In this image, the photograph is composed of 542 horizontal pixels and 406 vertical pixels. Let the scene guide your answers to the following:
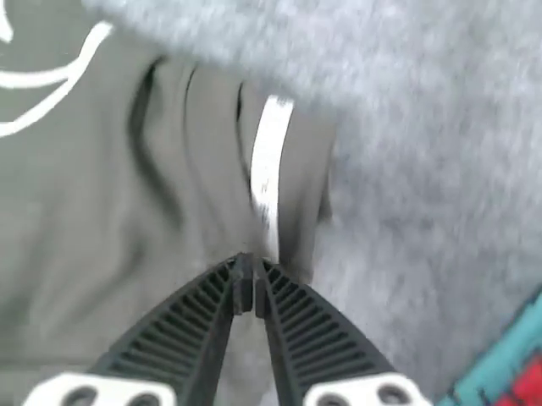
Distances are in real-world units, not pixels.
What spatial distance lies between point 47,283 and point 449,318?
185 mm

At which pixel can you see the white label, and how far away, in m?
(270, 160), 0.152 m

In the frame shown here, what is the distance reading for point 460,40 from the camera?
0.571 ft

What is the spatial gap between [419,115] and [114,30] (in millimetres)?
137

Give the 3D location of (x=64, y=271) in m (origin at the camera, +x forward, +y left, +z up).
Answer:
(0.154, 0.086, -0.028)

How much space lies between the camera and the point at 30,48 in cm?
15.3

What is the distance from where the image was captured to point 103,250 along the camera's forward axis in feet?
0.507

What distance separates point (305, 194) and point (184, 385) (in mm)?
94

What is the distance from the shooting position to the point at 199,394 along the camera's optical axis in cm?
8.3

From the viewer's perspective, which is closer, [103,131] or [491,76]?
[103,131]

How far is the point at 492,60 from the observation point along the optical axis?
17.7cm

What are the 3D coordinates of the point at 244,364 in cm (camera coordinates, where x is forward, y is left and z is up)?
(18.4, 1.7, -7.7)

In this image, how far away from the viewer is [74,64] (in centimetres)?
15.5

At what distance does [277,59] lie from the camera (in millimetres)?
166

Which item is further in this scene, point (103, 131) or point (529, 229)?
point (529, 229)

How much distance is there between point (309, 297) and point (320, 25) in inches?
4.70

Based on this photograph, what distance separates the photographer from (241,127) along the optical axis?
0.153 meters
